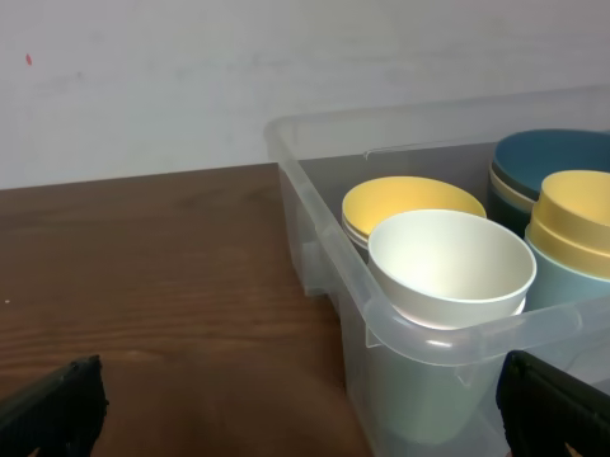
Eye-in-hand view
<question>Identify whether the container at <576, 338> is left or right of the gripper in the image. Reply in plain English.</question>
<answer>Measured against the claw, the container at <576, 338> lies right.</answer>
<question>Identify whether the yellow bowl at <389, 196> is left or right of the gripper in the image. Reply in plain English.</question>
<answer>Measured against the claw, the yellow bowl at <389, 196> lies right.</answer>
<question>Identify whether the dark blue bowl at <536, 152> is left or right of the gripper in the image. Reply in plain English.</question>
<answer>Measured against the claw, the dark blue bowl at <536, 152> lies right.</answer>
<question>Would the container at <576, 338> remain out ahead of the end effector after it moves 130 mm forward? True or false?</question>
<answer>False.</answer>
